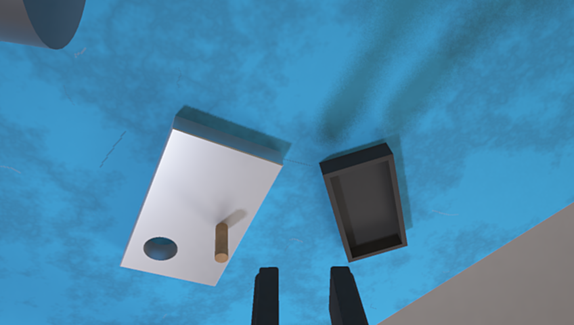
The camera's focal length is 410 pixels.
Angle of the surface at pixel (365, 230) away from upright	90°
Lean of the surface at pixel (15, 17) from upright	56°
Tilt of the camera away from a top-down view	35°
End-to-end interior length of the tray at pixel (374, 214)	0.061 metres
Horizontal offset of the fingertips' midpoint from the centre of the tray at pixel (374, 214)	0.048 metres
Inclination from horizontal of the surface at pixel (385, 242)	89°
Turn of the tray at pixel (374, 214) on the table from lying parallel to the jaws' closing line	74°
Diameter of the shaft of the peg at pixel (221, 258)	0.006 metres
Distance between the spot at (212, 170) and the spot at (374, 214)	0.096 metres
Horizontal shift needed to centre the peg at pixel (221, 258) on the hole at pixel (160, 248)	0.034 metres
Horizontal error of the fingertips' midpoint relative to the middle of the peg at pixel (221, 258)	0.038 metres
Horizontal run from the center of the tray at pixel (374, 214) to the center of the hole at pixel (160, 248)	0.110 metres
